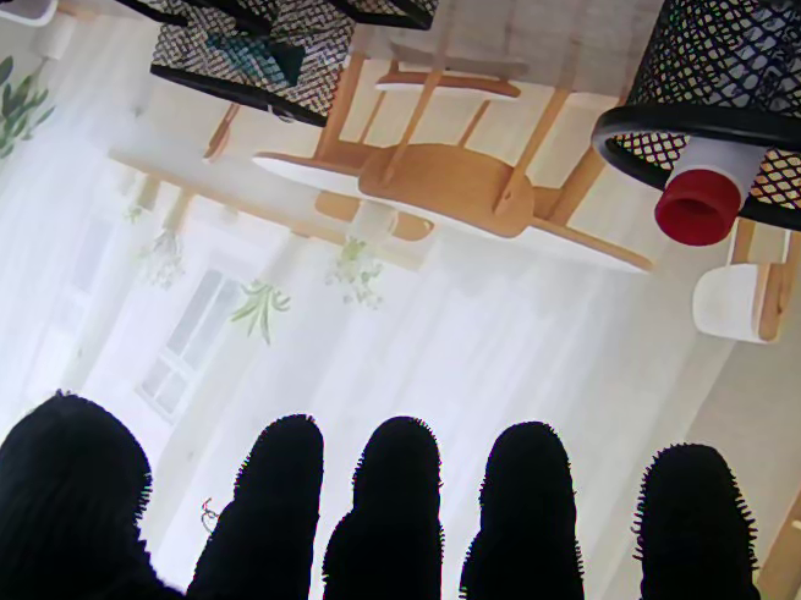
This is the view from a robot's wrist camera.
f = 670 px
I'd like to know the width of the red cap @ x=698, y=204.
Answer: 1.4 centimetres.
